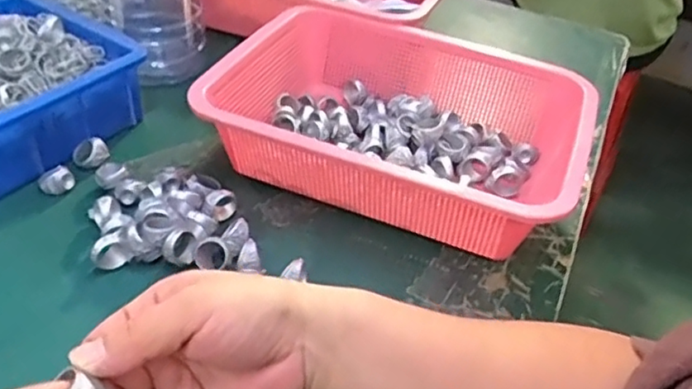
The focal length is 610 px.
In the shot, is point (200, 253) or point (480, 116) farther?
point (480, 116)

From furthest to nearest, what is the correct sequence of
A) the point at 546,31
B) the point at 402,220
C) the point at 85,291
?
the point at 546,31 → the point at 402,220 → the point at 85,291

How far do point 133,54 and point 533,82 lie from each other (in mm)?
355

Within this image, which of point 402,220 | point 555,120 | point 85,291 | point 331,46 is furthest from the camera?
point 331,46

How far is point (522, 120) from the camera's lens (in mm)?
573

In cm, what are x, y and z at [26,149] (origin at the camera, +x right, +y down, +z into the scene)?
(-24.6, -3.5, 48.1)

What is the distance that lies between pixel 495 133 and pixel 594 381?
305mm

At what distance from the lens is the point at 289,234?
1.572 ft

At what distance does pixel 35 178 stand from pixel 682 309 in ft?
4.668

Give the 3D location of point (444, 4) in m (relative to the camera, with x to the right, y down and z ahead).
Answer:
(0.129, -0.248, 0.798)

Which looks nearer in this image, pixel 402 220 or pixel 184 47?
pixel 402 220

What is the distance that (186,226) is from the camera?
0.452 m

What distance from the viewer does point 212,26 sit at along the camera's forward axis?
676mm

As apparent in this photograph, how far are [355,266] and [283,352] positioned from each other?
0.186 metres

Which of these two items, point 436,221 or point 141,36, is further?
point 141,36

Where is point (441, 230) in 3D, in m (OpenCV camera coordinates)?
(0.073, 0.028, 0.467)

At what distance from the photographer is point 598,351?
1.059 feet

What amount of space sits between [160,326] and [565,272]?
328 millimetres

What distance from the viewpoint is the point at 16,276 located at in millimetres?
439

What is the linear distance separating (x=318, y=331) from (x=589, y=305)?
1.303m

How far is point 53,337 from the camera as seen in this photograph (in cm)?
41.2

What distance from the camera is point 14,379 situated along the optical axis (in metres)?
0.392

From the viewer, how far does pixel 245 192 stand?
1.665ft
